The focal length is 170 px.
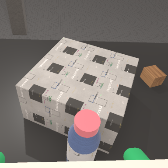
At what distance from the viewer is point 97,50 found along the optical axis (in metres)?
0.340

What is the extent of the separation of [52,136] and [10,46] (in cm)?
30.2

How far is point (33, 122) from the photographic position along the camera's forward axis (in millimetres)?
307

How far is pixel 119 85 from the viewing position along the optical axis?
273 mm

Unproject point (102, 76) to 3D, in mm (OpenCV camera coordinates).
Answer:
(30, -12, 285)

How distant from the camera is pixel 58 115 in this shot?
0.261 metres

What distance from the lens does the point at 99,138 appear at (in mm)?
214

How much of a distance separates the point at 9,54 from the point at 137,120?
13.71 inches

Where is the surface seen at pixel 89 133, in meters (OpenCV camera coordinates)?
(0.005, 0.054, 0.188)

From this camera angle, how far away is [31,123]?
0.305 meters

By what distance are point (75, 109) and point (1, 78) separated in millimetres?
228

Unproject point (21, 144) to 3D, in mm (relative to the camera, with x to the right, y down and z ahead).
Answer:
(-102, 98, 276)

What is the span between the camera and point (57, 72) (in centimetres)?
28.2

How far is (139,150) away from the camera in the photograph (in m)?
0.110

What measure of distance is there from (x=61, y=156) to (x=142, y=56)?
1.179 feet

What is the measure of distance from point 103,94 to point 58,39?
4.949 feet

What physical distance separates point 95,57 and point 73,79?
2.98 inches

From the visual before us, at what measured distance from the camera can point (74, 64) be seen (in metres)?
0.302
